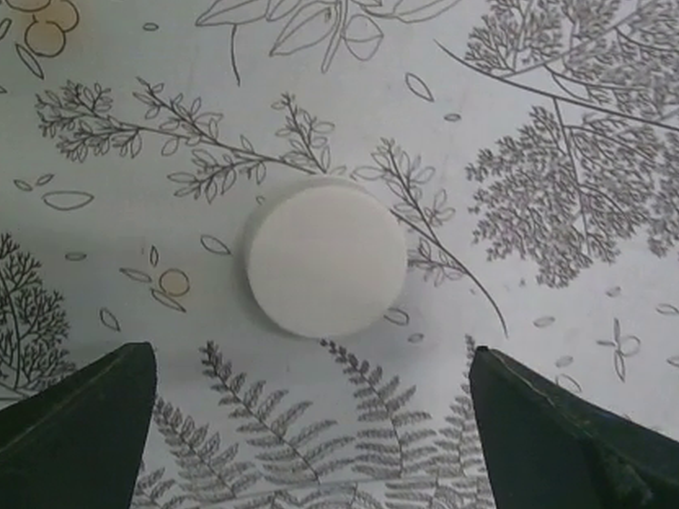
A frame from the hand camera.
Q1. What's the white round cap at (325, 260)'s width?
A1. 0.041 m

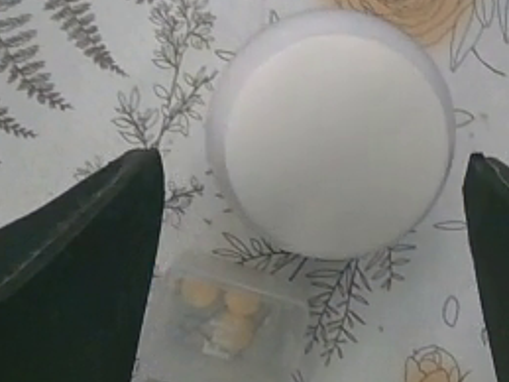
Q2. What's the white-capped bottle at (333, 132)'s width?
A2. 0.042 m

